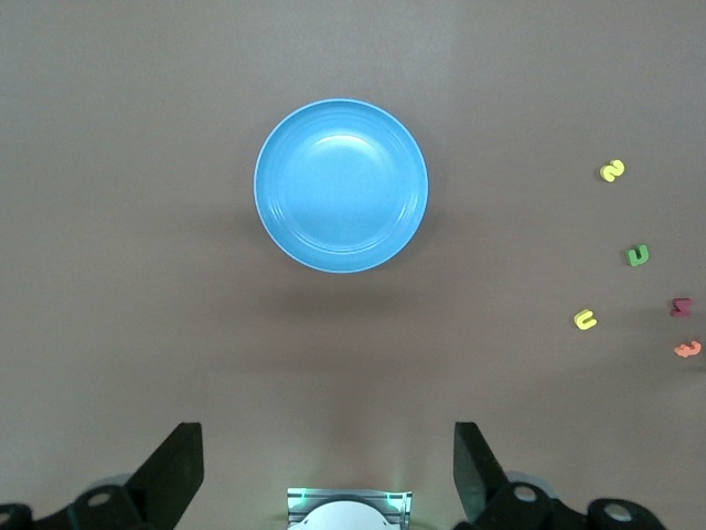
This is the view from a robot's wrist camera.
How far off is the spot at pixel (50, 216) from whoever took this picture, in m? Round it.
Maybe 0.51 meters.
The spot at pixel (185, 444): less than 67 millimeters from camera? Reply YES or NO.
NO.
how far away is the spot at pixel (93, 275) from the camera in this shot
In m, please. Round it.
0.54 meters or so.
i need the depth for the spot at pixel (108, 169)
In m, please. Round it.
0.50 meters from the camera.
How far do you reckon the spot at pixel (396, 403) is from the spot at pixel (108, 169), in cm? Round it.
They're about 48 centimeters apart.
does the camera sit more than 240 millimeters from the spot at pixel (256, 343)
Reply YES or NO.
YES.
